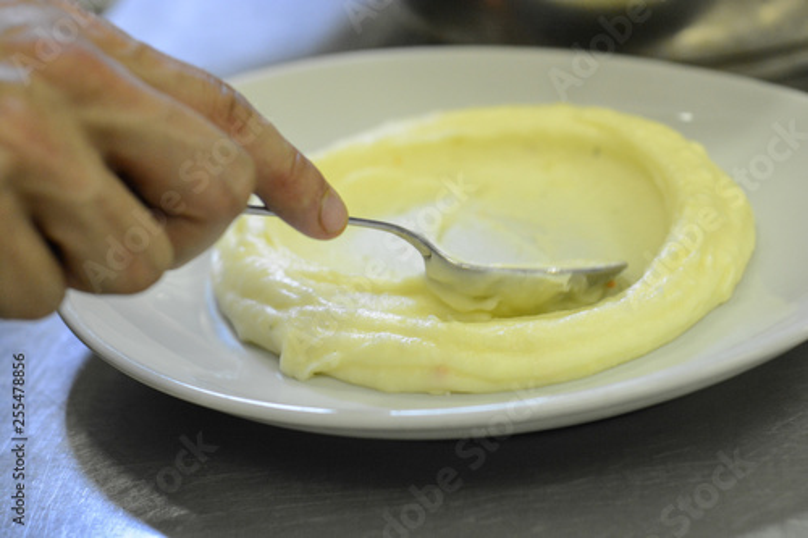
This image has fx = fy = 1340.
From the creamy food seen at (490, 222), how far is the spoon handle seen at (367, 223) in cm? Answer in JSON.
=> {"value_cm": 7.7}
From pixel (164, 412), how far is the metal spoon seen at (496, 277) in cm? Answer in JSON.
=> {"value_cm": 11.7}
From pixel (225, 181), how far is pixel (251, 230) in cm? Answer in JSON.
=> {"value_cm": 11.2}
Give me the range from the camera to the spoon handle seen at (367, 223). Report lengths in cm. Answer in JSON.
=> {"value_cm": 42.9}
